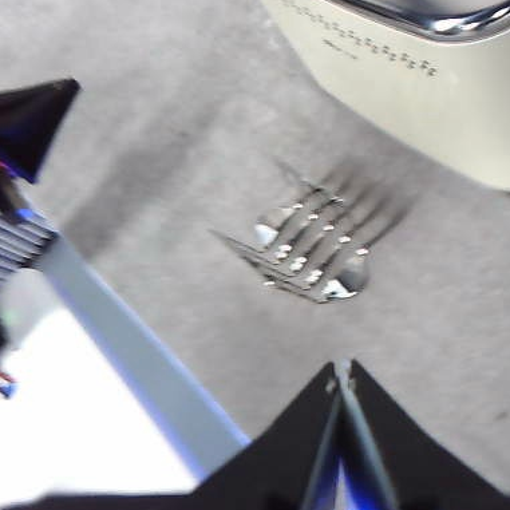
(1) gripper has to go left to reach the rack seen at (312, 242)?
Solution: yes
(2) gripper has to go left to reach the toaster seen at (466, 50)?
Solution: no
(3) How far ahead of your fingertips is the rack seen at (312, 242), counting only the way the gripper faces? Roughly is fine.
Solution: Estimated 35 centimetres.
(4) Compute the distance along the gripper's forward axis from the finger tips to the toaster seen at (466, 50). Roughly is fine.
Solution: Around 19 centimetres to go.
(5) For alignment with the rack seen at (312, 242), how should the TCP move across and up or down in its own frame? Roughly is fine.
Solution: Shift 2 centimetres left and 9 centimetres down.
